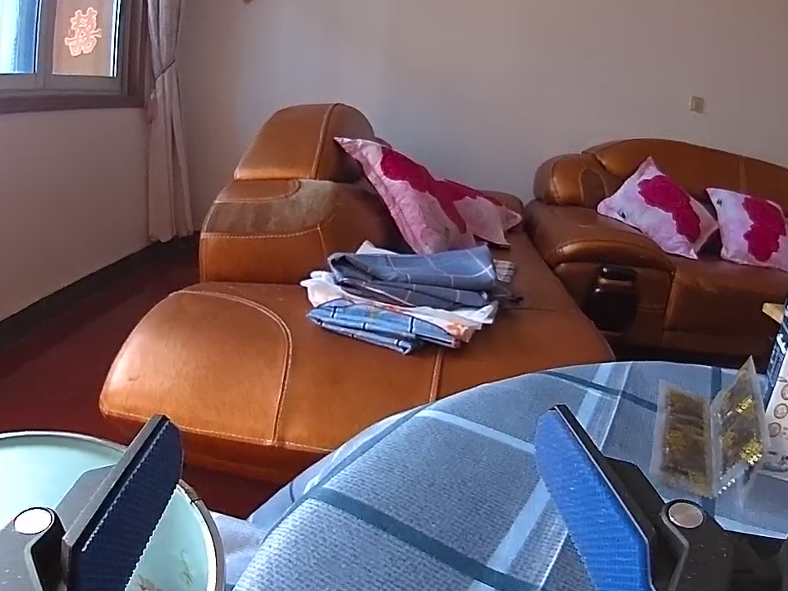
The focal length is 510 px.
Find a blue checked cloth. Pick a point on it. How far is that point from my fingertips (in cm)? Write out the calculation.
Where the fingertips would meet: at (357, 420), depth ≈ 12.9 cm
Blue checked cloth: at (403, 332), depth ≈ 91.0 cm
Forward = object depth - fingertip depth = 91.0 - 12.9 = 78.1 cm
Right of the fingertips ≈ 8.8 cm
Down from the fingertips ≈ 5.7 cm
Total distance = √(forward² + right² + down²) = √(78.1² + 8.8² + 5.7²) = 78.8 cm
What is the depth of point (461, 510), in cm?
23.7
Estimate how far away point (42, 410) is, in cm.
128.4
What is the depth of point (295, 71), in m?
2.542
